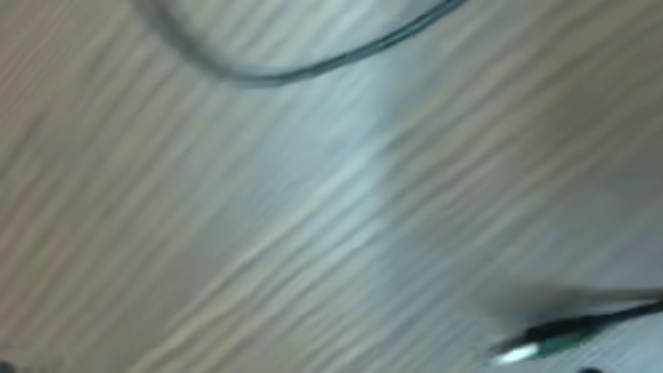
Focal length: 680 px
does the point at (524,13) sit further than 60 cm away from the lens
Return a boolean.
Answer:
false
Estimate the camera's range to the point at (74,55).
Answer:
Looks like 31.6 cm.
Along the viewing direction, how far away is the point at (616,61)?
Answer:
It's roughly 27.7 cm from the lens.
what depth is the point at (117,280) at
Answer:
I'd say 33.4 cm.
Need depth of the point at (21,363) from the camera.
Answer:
The point at (21,363) sits about 35.3 cm away.
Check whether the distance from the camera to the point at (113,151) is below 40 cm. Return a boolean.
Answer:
true
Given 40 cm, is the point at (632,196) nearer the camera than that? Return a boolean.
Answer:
true
